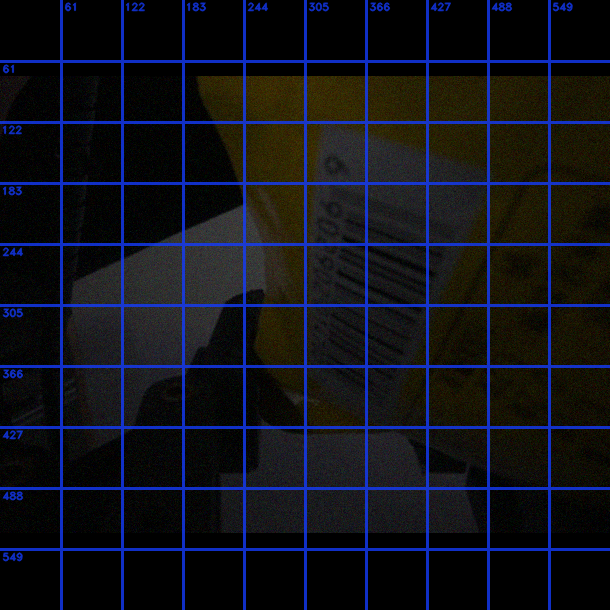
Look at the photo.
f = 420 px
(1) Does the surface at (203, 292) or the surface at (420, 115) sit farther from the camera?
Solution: The surface at (203, 292)
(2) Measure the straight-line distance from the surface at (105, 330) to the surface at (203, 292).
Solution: 3.0 inches
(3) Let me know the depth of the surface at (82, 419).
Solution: 9.8 inches
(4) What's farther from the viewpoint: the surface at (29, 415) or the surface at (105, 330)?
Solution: The surface at (29, 415)
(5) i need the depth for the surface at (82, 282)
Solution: 13.5 inches
